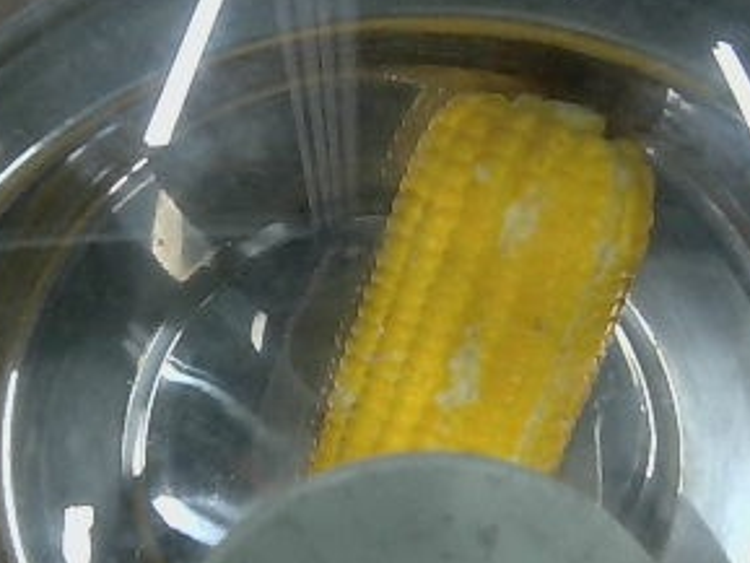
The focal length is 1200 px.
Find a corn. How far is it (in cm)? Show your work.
Pixel: (504, 304)
Edges: (373, 263), (606, 345)
Size in the image = √((606 − 373)² + (345 − 263)²) = 247 px
Actual size ≈ 4.9 cm
Depth = focal length × actual size / size in the image = 1200 × 4.9 / 247 = 23.8 cm
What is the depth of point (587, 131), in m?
0.227
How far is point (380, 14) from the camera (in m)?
0.196
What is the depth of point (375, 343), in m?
0.242
